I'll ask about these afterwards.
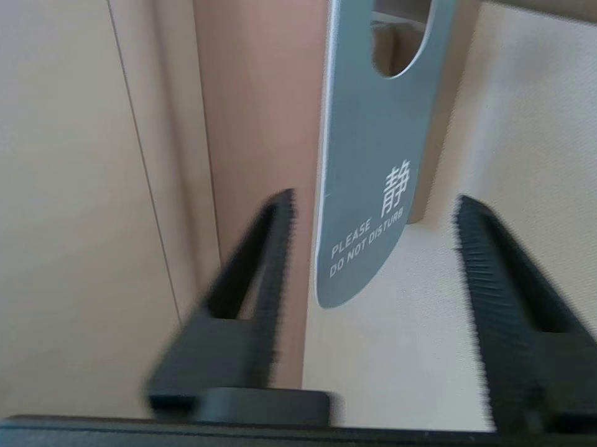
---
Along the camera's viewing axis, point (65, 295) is 60.2 cm out.
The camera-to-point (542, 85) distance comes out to 18.0 cm.
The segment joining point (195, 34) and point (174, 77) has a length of 6.7 cm.
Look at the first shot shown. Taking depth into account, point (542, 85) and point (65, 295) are 63.7 cm apart.
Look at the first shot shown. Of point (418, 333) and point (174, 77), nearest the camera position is point (418, 333).
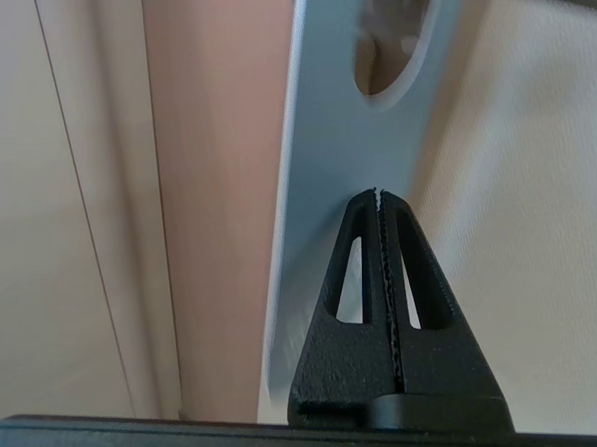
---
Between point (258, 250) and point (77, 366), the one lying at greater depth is point (77, 366).
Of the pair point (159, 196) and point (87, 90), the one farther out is point (159, 196).
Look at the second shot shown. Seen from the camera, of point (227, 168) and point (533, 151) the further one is point (227, 168).
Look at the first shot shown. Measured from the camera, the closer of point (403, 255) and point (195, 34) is point (403, 255).
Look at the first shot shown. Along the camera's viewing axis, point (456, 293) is 26.9 cm out.
